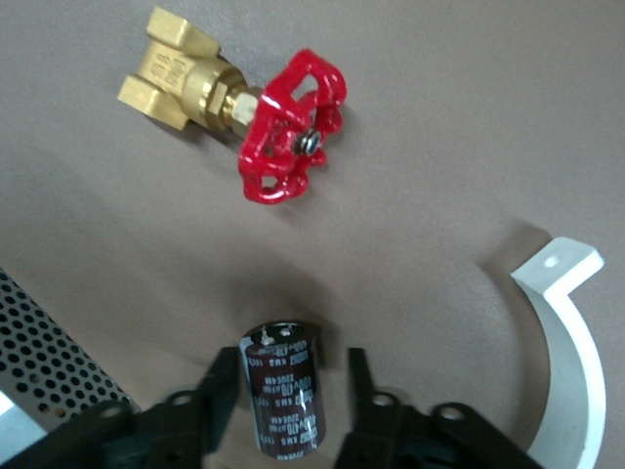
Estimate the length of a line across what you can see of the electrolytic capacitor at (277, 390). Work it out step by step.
Actual size ≈ 2.7 cm
Edges: (250, 394), (319, 386)
Size in pixels = √((319 - 250)² + (394 - 386)²) = 69 px
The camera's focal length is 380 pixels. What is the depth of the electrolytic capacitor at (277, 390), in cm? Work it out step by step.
Distance from the camera = focal length × actual size / size in pixels = 380 × 2.7 / 69 = 14.9 cm
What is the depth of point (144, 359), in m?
0.167
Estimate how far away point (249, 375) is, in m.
0.145
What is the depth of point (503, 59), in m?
0.149
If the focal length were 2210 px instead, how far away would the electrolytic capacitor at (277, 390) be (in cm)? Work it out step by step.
Distance from the camera = focal length × actual size / size in pixels = 2210 × 2.7 / 69 = 86.5 cm
